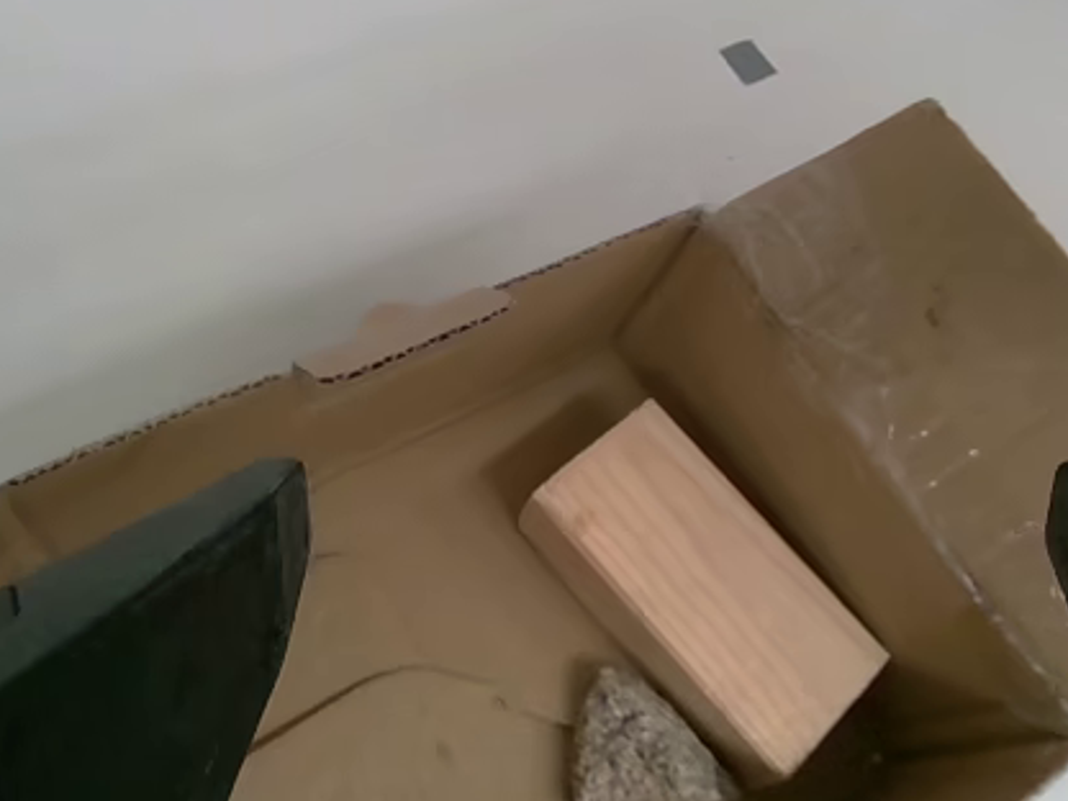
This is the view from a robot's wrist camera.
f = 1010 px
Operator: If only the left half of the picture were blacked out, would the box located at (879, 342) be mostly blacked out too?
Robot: no
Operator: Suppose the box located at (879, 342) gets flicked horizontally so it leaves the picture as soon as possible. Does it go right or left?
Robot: right
